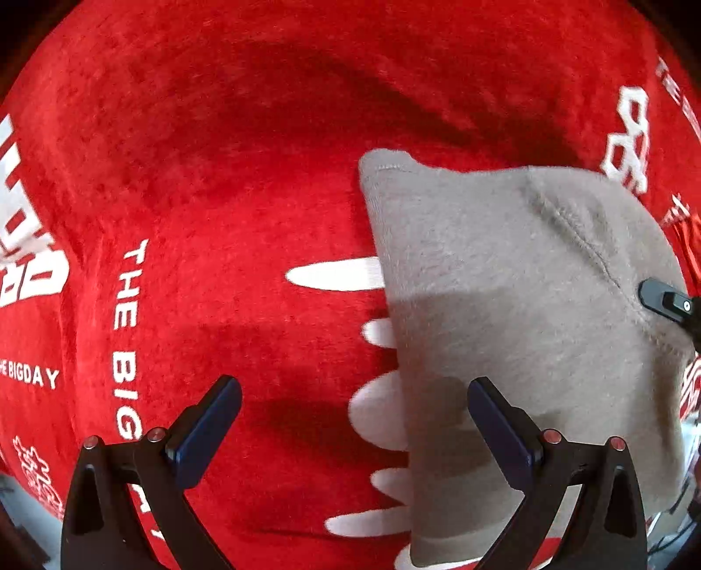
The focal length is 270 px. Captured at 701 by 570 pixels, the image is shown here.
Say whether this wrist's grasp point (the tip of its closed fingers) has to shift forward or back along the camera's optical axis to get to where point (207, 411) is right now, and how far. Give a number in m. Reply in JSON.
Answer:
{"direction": "back", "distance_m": 0.047}

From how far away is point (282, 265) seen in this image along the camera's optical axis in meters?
0.191

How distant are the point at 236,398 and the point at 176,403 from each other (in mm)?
110

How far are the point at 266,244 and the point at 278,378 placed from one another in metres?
0.099

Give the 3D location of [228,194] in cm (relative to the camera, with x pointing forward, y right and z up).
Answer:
(21.1, -10.7, 9.0)

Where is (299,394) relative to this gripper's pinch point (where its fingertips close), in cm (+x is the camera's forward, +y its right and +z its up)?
(3.3, -3.2, -2.7)

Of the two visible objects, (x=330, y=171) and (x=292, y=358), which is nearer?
(x=292, y=358)

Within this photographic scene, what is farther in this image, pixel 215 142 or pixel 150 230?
pixel 150 230

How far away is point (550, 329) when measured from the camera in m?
0.140

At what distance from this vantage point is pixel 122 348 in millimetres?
184

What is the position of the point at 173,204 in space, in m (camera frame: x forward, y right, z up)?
(0.207, -0.166, 0.087)

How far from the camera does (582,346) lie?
0.132 meters

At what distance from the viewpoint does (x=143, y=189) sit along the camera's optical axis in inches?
7.32

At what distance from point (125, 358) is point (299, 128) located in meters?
0.245

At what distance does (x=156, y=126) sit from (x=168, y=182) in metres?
0.061

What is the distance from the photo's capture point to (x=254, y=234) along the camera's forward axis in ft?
0.657

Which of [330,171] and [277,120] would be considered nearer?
[277,120]

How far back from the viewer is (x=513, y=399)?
132 millimetres

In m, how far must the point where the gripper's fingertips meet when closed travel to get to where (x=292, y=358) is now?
0.055

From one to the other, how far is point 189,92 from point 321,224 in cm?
14.4

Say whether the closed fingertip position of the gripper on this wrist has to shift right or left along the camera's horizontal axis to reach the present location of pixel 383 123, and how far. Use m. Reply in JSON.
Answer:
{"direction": "right", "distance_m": 0.025}

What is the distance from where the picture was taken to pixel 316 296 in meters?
0.182

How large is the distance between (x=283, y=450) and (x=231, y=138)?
22.4 centimetres

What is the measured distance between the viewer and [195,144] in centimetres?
16.2

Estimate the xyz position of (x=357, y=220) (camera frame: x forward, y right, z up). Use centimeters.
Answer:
(19.7, 0.5, 5.7)
